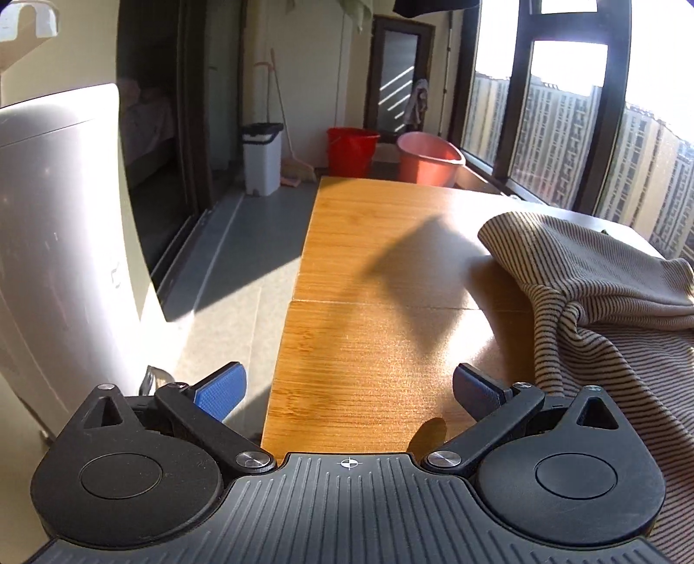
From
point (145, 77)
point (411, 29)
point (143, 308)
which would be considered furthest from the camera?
point (411, 29)

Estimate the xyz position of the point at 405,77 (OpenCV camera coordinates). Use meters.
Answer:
(0.377, -1.466, 1.878)

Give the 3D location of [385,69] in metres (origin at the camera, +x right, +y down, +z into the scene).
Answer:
(0.236, -1.499, 1.835)

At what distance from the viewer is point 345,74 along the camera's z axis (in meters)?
1.797

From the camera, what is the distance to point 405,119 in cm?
204.6

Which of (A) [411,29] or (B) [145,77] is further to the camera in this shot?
(A) [411,29]

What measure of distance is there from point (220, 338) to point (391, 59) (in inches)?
80.43

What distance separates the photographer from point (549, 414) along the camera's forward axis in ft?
0.257

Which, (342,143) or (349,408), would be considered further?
(342,143)

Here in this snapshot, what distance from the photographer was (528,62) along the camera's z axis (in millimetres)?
1214

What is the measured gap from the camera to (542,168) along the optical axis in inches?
52.75

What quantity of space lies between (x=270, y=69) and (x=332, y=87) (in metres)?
0.431

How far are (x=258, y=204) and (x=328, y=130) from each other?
676mm

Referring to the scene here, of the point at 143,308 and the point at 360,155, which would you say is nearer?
the point at 143,308

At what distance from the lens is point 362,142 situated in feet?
5.902

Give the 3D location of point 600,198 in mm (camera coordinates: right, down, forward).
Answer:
(998, -369, 982)

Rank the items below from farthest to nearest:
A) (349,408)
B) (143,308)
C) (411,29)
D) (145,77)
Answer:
1. (411,29)
2. (145,77)
3. (143,308)
4. (349,408)

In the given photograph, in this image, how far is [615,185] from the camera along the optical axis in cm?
90.3

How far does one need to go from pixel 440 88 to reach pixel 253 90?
4.150 ft

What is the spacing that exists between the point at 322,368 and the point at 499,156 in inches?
71.98

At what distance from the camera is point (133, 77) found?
46.03 inches

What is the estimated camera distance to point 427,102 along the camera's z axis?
196.6cm

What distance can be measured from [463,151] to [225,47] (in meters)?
1.739
